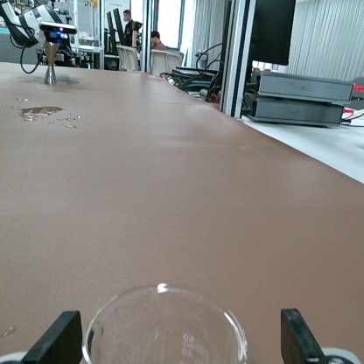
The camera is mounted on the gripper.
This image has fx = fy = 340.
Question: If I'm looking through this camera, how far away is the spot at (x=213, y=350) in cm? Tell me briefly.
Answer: Close to 17.1 cm.

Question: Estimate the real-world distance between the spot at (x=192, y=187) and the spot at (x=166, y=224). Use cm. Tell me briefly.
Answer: They're about 9.3 cm apart.

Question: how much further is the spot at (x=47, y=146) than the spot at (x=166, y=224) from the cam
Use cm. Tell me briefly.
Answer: Close to 18.4 cm.

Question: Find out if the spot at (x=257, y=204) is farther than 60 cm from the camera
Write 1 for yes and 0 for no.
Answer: 0

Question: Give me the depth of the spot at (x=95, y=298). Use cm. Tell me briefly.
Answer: 20.8 cm.

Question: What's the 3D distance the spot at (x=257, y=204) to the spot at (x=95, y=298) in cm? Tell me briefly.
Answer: Around 20.5 cm.

